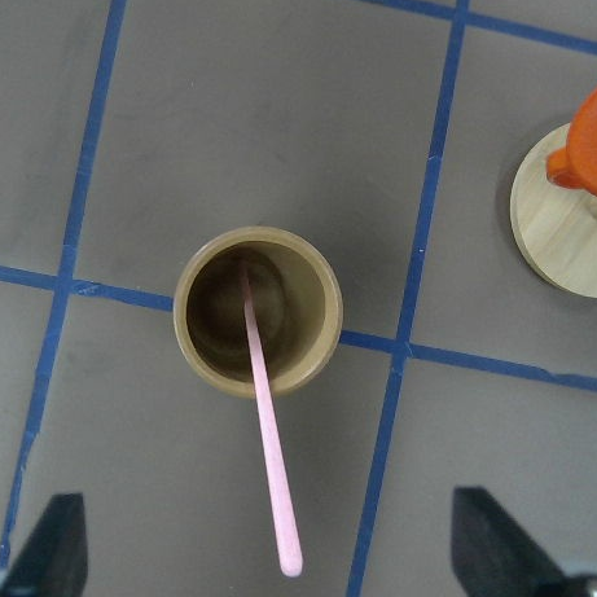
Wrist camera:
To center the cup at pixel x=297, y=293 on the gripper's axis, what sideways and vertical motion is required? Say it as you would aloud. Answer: three centimetres right, three centimetres up
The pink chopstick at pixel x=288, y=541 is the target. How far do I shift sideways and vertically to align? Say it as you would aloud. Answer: one centimetre right, four centimetres down
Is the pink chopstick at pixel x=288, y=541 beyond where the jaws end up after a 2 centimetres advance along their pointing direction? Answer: yes
